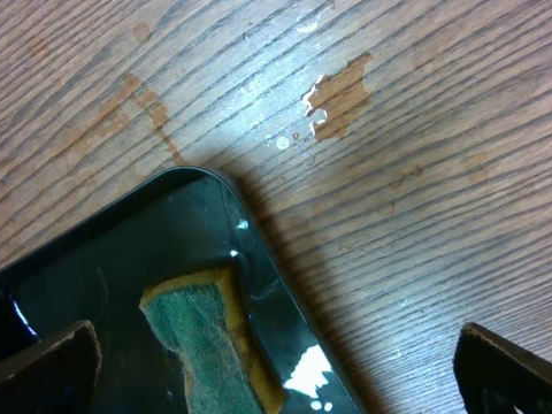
the spot at (545, 112) z-depth - 17.8 centimeters
the spot at (6, 298) distance from lens - 23.1 centimeters
the spot at (186, 276) range from camera - 21.1 centimeters
measured depth of the spot at (9, 147) - 21.8 centimeters
viewer distance to the spot at (99, 101) - 20.5 centimeters
camera depth of the spot at (200, 375) - 20.3 centimeters
